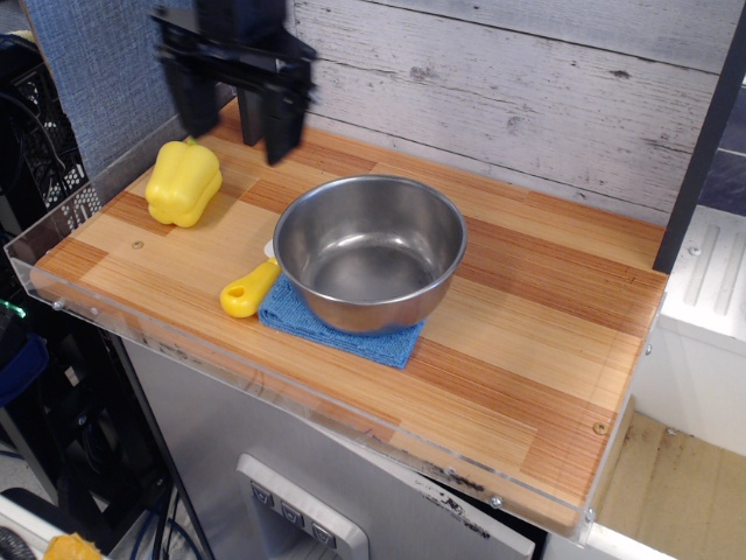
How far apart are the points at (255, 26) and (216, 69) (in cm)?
3.6
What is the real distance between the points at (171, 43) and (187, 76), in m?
0.019
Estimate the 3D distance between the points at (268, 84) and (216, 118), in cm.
7.8
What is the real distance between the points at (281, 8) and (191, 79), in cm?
6.5
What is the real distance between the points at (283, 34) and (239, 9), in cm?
3.0
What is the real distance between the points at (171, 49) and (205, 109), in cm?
4.1
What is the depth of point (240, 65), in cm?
38.4
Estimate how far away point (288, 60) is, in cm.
35.5
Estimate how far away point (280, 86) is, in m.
0.361
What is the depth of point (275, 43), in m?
0.364
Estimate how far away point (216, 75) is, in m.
0.389
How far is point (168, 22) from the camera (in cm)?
38.0
